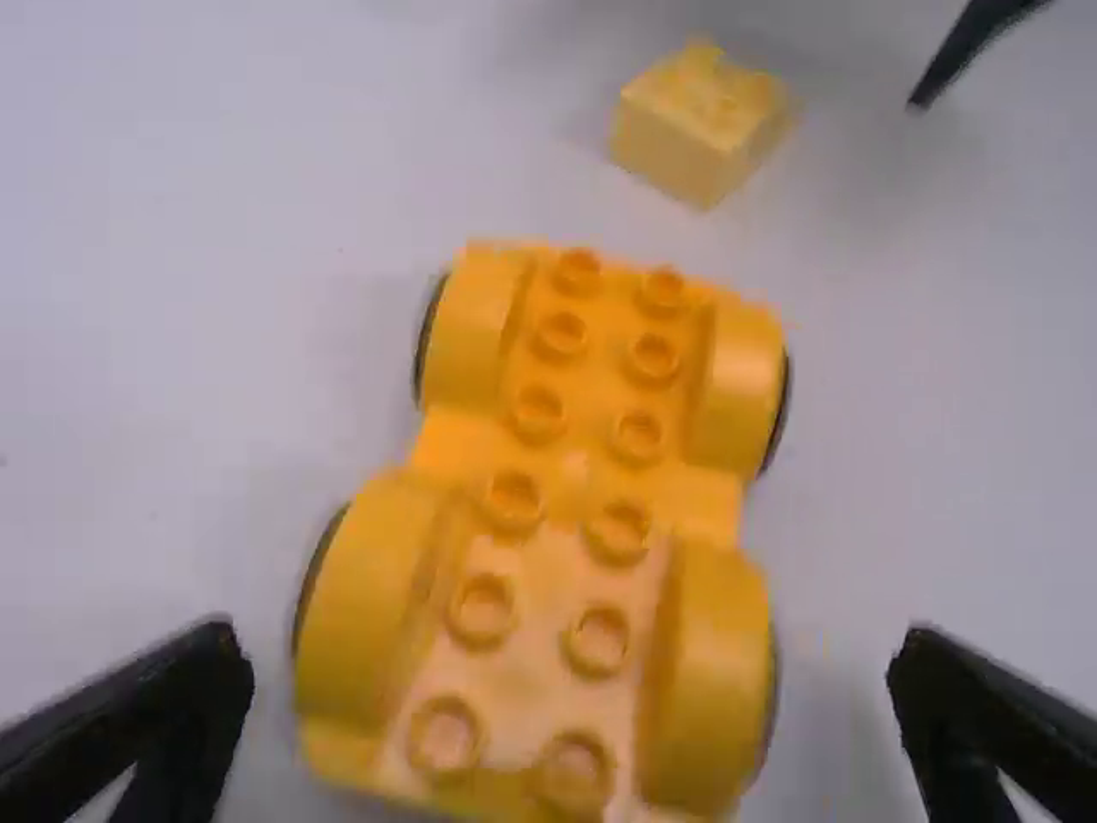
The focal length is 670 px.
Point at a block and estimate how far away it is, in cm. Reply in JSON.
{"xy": [703, 119], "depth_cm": 16.0}
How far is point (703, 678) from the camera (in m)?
0.078
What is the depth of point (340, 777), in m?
0.079
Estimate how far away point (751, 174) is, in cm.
18.5
